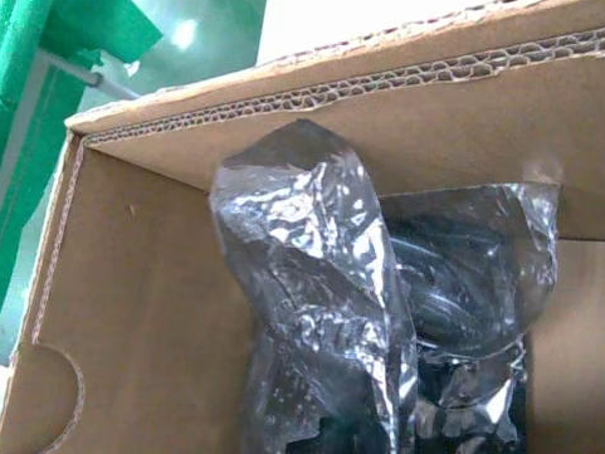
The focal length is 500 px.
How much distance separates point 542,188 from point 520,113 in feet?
0.153

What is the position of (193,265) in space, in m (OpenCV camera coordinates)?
(-0.055, 0.020, 0.251)

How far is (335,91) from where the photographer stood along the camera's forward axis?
124 millimetres

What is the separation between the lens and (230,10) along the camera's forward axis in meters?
1.772

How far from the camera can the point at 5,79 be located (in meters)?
0.857

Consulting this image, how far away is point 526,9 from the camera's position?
8.7cm

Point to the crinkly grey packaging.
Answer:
[337,330]

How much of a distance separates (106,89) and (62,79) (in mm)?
108

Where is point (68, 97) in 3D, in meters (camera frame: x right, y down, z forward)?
(-0.613, -0.339, 1.329)

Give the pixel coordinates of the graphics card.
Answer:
(450, 278)

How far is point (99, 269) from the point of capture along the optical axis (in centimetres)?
21.5

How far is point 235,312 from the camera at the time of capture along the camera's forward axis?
0.898 ft

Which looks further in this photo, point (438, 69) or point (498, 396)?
point (498, 396)

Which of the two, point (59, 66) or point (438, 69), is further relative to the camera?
point (59, 66)

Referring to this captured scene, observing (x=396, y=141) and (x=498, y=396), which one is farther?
(x=498, y=396)

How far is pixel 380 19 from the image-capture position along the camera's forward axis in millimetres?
344

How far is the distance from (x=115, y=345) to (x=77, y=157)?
8.3 centimetres

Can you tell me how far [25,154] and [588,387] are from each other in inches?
54.91

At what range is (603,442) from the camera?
187 mm
